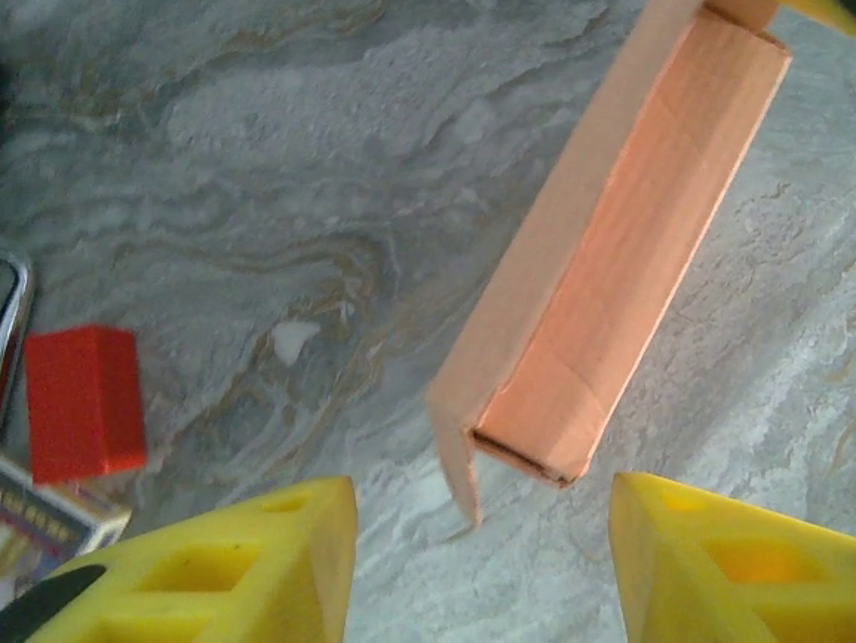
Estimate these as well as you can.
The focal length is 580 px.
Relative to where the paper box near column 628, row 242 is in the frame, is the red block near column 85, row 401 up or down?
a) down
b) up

a

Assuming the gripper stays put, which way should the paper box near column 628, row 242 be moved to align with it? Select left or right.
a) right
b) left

b

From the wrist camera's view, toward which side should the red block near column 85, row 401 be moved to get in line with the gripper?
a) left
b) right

b

